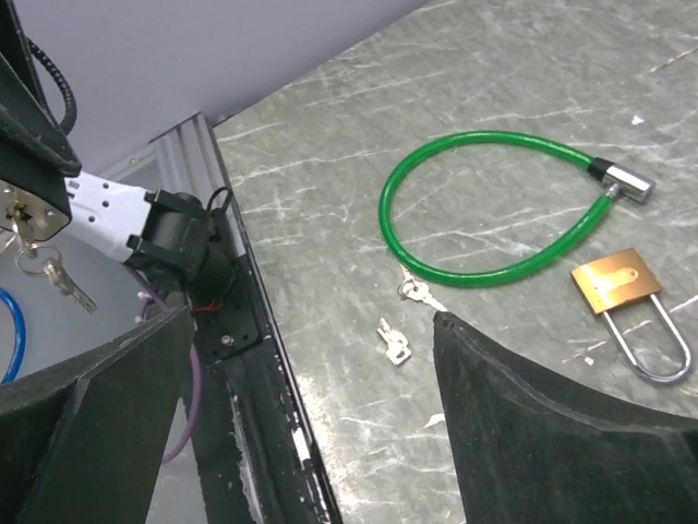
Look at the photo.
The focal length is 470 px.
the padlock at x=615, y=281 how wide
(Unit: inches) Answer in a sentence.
Side to side, the width of the padlock at x=615, y=281 is about 2.0 inches.
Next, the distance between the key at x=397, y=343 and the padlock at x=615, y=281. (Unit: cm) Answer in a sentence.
The distance from the key at x=397, y=343 to the padlock at x=615, y=281 is 20.1 centimetres.
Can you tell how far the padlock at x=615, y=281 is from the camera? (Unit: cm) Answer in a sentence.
The camera sees the padlock at x=615, y=281 at a depth of 41.0 centimetres.
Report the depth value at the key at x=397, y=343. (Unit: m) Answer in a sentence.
The z-distance from the camera to the key at x=397, y=343 is 0.464 metres.
